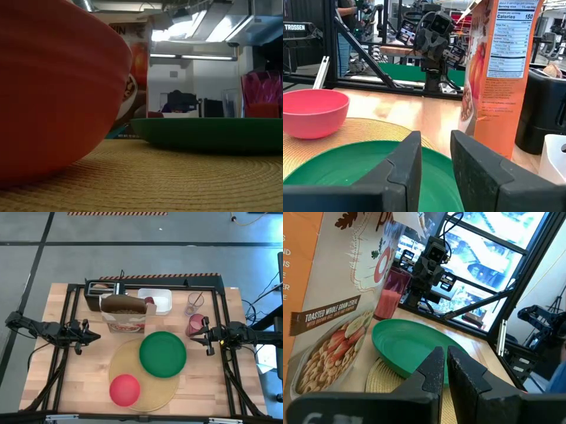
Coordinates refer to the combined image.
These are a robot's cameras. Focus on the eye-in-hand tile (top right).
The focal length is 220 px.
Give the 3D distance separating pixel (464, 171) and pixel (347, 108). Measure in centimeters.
38.7 cm

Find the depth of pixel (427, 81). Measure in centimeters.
77.2 cm

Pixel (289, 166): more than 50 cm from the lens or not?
no

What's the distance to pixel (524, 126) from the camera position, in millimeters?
494 mm

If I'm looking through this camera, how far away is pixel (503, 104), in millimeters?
345 mm

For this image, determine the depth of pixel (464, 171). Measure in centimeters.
8.6 cm

